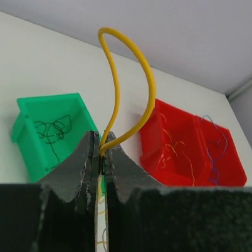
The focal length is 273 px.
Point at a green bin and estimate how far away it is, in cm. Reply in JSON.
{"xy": [31, 139], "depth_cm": 40.8}
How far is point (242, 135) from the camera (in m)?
0.889
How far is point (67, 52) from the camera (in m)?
0.694
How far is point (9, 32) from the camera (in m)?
0.631
